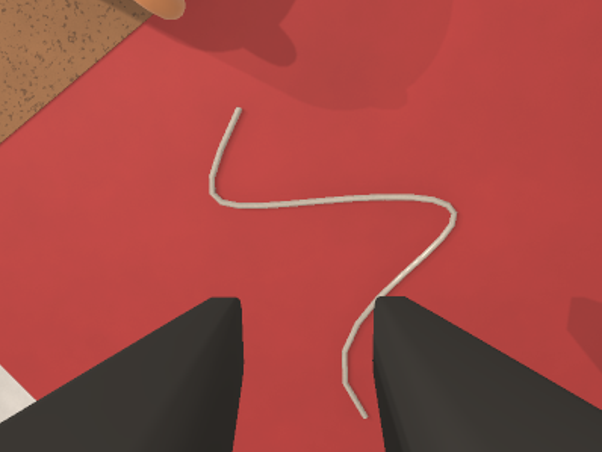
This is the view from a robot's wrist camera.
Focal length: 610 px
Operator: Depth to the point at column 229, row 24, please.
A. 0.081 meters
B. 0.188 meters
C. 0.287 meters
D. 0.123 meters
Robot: C
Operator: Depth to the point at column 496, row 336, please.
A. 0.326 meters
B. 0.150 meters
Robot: A
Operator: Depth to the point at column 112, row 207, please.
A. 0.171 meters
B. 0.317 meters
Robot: B
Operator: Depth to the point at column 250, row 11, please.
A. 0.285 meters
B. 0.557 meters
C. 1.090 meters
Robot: A
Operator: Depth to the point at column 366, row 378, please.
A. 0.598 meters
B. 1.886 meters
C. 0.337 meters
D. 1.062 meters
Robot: C
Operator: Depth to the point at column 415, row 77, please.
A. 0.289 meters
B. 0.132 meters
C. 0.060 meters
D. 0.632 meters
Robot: A
